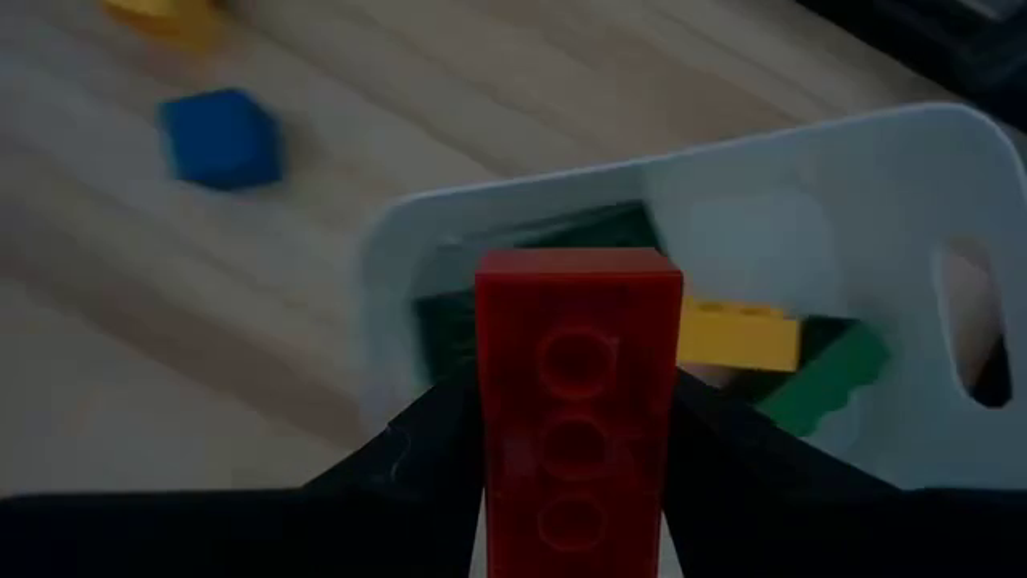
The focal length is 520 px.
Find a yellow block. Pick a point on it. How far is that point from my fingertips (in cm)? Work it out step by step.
Where the fingertips would meet: pixel (568, 381), depth ≈ 10.9 cm
Yellow block: pixel (740, 336), depth ≈ 19.1 cm
Forward = object depth − fingertip depth = 19.1 − 10.9 = 8.2 cm
Right of the fingertips ≈ 7.2 cm
Down from the fingertips ≈ -0.2 cm
Straight-line distance = √(forward² + right² + down²) = √(8.2² + 7.2² + (-0.2)²) = 10.9 cm
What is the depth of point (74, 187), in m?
0.222
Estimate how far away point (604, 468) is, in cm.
8.8
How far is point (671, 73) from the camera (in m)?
0.229
